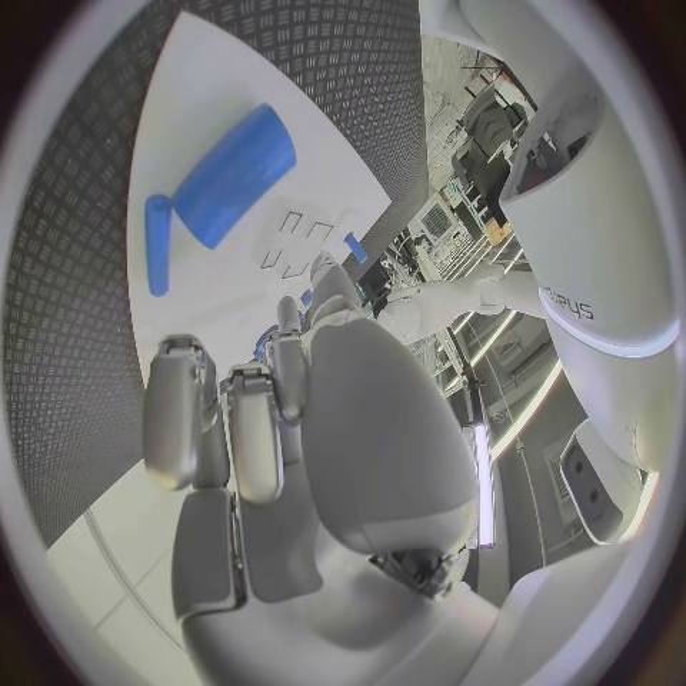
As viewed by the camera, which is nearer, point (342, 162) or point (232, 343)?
point (342, 162)

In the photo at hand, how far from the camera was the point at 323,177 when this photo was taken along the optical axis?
0.156m

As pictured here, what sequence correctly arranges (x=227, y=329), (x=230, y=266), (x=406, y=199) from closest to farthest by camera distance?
(x=230, y=266) → (x=227, y=329) → (x=406, y=199)

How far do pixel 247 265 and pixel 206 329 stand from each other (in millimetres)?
74

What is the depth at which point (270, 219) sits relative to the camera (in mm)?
146

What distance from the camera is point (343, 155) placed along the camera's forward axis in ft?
0.487

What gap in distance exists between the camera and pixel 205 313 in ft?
0.526

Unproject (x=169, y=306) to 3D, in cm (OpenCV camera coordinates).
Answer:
(-13.2, -2.2, 11.6)

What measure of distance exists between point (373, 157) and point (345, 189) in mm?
48

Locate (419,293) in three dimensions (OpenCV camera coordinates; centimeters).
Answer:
(19.5, -8.9, 42.5)

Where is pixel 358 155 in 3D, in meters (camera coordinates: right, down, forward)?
(0.022, -0.154, 0.162)

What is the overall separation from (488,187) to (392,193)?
273.0 centimetres

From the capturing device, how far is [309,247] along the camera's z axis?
0.228 meters

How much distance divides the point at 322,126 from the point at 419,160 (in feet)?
0.848

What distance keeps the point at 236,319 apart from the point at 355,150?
0.204 m

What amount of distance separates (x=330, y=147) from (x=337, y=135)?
0.011 meters

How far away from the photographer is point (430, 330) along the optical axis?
430mm

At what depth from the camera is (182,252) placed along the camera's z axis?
0.098 metres

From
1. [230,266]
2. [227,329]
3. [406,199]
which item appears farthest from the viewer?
[406,199]

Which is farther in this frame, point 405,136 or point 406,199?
point 406,199

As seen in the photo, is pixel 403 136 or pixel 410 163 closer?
pixel 403 136

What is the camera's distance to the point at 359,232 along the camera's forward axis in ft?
1.091

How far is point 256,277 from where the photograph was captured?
0.192 m
